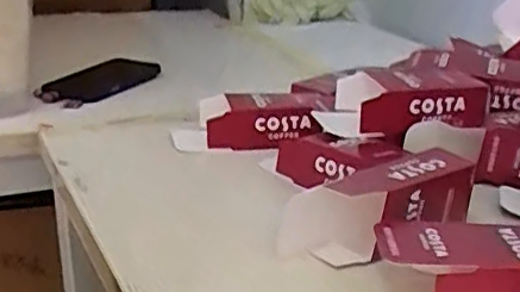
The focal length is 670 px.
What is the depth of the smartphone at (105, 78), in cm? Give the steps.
Edges: (44, 102), (155, 63)
True span parallel to the image plane ≈ 15.1 cm
Span in pixels = √((155 − 44)² + (102 − 63)²) = 118 px
Depth = focal length × true span ÷ span in pixels = 670 × 15.1 ÷ 118 = 85.7 cm
